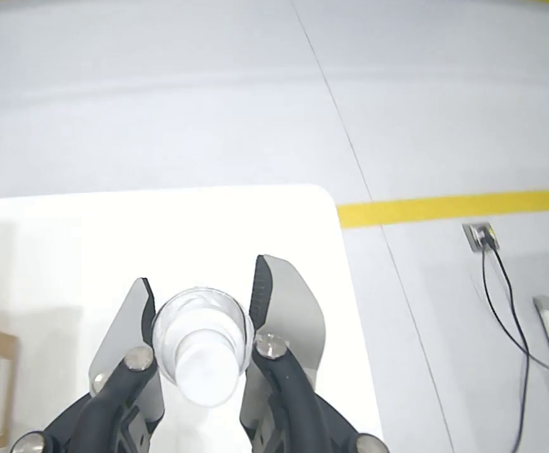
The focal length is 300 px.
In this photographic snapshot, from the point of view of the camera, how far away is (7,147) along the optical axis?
1.038 m

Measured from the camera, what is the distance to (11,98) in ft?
3.775

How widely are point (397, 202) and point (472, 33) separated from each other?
1.323 metres

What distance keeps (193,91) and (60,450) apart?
145.1 centimetres

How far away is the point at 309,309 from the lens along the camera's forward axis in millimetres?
100

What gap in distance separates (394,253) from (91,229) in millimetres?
1026

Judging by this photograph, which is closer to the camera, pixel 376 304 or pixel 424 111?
pixel 376 304

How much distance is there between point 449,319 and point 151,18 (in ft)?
6.012

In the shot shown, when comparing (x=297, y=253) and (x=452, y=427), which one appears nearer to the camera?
(x=297, y=253)

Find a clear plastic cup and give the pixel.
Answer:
(201, 352)

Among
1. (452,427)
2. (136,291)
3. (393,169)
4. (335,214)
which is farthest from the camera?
(393,169)

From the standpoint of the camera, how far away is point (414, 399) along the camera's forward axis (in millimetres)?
910

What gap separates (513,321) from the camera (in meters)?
1.112

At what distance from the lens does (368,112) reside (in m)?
1.468

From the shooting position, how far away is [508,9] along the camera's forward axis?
211.6cm

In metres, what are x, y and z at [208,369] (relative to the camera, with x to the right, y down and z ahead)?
(-0.018, 0.039, 0.076)

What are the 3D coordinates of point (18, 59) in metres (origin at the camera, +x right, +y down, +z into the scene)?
(-1.163, -0.784, 1.256)

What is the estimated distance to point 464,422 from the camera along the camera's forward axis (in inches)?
35.72
